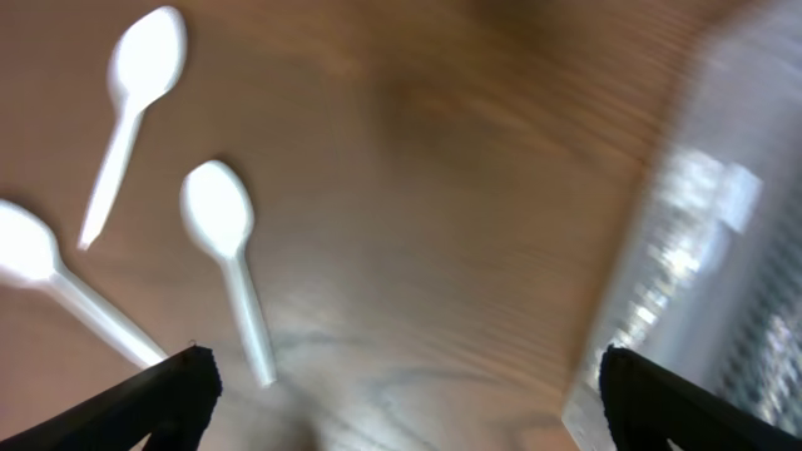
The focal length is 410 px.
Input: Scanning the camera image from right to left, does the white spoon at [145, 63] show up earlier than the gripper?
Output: no
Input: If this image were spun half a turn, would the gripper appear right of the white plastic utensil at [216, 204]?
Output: no
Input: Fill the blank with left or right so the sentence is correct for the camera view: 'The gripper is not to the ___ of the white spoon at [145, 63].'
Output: left
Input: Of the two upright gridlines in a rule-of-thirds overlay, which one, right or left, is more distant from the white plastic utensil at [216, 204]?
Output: right
